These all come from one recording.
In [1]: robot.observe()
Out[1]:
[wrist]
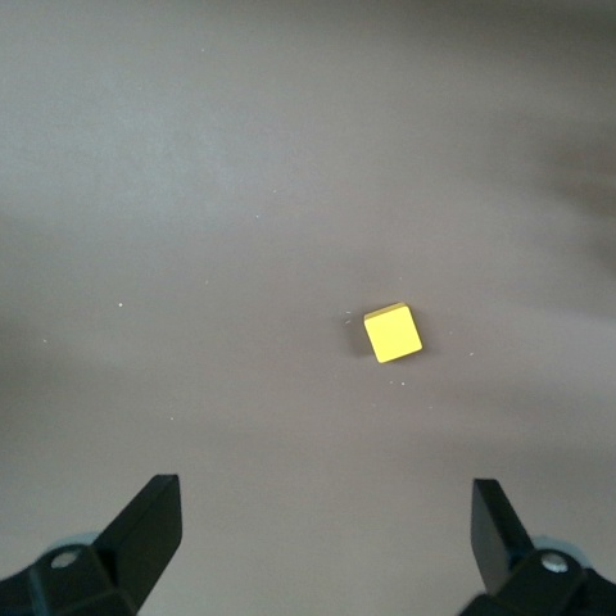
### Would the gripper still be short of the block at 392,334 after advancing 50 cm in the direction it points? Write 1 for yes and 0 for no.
0

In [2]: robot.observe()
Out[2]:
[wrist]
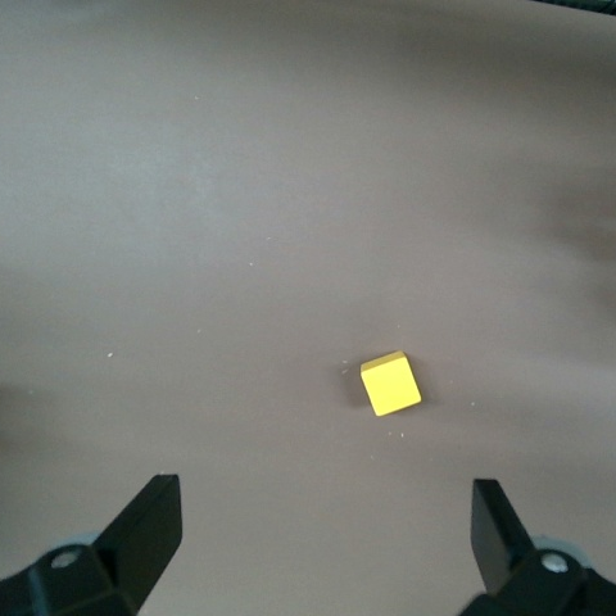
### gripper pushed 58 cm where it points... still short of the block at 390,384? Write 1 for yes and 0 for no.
0

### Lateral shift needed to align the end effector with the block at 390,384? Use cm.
right by 4.1

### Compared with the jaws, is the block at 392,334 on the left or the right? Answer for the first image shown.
right

